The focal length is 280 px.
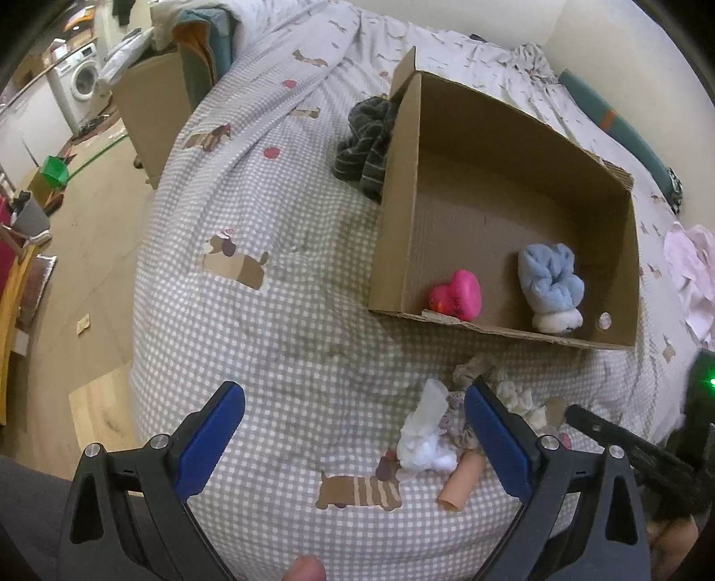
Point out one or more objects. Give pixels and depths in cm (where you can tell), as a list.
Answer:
- rolled light-blue sock [552, 279]: 23.6 cm
- checked bedspread [290, 313]: 21.0 cm
- pink plush toy [458, 296]: 21.1 cm
- open cardboard box [397, 215]
- dark striped garment [364, 145]: 25.8 cm
- beige tube [462, 480]: 17.0 cm

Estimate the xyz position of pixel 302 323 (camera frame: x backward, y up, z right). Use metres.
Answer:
(-0.207, -0.015, -0.040)

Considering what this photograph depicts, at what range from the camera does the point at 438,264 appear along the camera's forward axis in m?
0.245

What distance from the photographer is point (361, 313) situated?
223 millimetres

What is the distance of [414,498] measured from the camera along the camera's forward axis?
164 millimetres

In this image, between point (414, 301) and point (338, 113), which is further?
point (338, 113)

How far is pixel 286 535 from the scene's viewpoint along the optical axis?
0.135m

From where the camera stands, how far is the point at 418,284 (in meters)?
0.240

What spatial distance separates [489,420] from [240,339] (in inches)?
7.13

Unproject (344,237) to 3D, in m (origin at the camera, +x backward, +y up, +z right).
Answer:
(-0.250, 0.062, -0.009)

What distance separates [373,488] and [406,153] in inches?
9.31

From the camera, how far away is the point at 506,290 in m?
0.251

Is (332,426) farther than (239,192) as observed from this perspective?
No

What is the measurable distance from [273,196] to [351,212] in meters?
0.084

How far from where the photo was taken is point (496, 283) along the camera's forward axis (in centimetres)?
25.1

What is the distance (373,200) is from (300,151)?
117mm

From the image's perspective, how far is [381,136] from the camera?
252 millimetres

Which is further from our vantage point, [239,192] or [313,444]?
[239,192]
